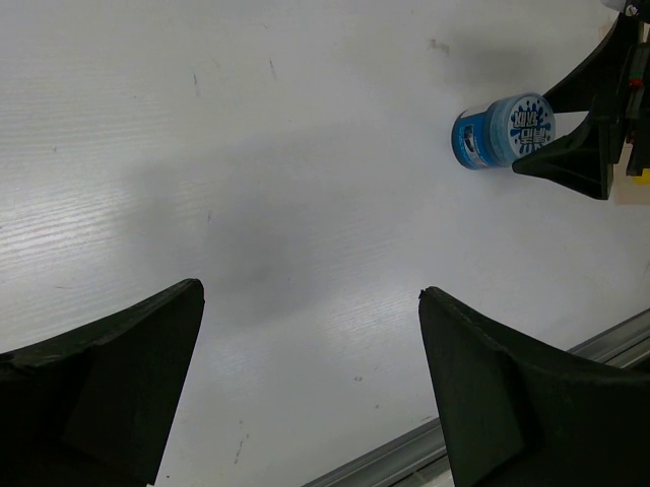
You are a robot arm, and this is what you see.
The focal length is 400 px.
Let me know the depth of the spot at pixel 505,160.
Approximately 36.2 centimetres.

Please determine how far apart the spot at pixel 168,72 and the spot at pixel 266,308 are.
Approximately 20.3 centimetres.

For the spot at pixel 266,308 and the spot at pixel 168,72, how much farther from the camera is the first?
Approximately 5.0 centimetres.

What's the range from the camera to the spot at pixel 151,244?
Approximately 30.6 centimetres.

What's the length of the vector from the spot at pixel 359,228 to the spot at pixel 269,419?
Approximately 19.2 centimetres.

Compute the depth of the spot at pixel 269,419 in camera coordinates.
Approximately 36.0 centimetres.

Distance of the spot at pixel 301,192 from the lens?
Approximately 34.9 centimetres.

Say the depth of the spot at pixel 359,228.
Approximately 37.5 centimetres.

